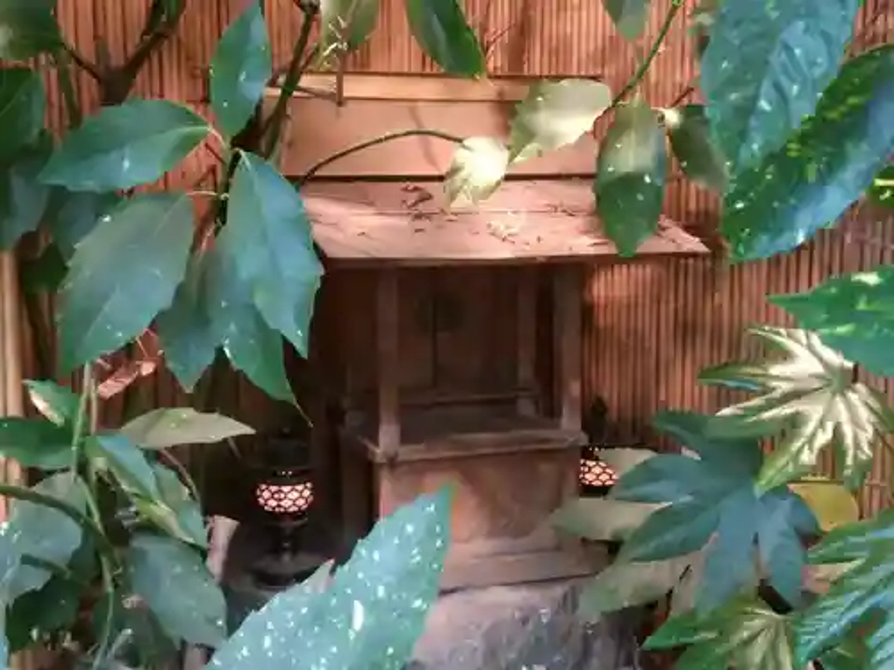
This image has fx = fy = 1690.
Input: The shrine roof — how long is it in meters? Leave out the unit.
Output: 0.44
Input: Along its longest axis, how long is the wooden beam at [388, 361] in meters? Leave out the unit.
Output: 0.21
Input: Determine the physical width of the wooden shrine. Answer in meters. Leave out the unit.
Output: 0.47
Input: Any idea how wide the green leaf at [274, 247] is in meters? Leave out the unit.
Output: 0.07
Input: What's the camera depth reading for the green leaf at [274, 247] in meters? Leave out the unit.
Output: 1.49
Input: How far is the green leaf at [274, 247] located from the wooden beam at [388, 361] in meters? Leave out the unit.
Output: 0.47
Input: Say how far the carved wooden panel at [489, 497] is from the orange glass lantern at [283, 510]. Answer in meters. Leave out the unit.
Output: 0.24
